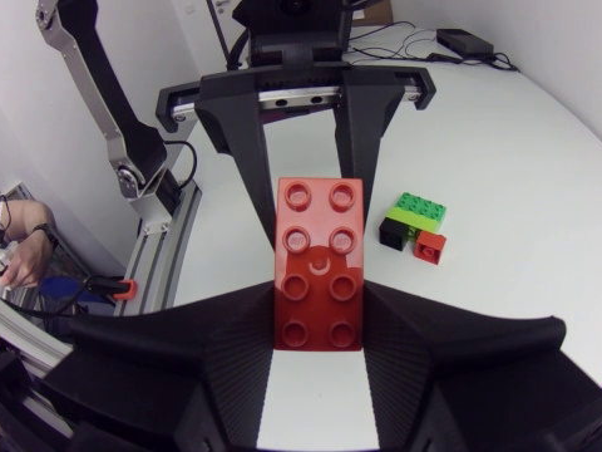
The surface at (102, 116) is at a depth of 11.7 in.
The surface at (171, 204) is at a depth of 16.4 in.
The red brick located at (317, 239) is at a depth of 3.9 in.
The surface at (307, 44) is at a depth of 4.9 in.
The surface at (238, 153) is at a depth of 4.8 in.
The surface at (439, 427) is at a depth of 1.2 in.
